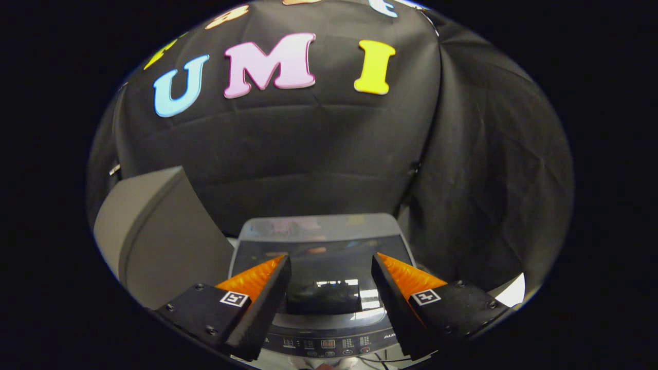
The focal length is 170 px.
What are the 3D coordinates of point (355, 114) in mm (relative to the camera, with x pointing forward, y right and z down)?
(458, 66, -256)

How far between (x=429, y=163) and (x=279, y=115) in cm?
59.7

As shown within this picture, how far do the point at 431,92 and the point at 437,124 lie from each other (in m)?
0.149

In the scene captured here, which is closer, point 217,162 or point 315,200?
point 217,162

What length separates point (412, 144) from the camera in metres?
0.549

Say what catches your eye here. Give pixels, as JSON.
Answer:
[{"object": "matching tag", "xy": [426, 297]}, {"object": "small square tag", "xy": [234, 298]}]

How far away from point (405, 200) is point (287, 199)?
1.715 feet

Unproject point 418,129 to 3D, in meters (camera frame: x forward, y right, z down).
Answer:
(0.510, 0.306, -0.240)

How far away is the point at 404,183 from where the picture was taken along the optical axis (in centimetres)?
65.6

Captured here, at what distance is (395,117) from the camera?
18.70 inches

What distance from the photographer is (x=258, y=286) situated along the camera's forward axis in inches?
3.24

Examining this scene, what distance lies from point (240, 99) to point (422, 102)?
0.594m

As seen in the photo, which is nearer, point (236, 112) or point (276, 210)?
point (236, 112)

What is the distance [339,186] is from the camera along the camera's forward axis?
620 millimetres

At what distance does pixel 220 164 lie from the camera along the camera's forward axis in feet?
1.563

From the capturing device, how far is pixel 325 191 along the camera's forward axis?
62.2cm

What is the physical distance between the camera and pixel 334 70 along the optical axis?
1.162 ft
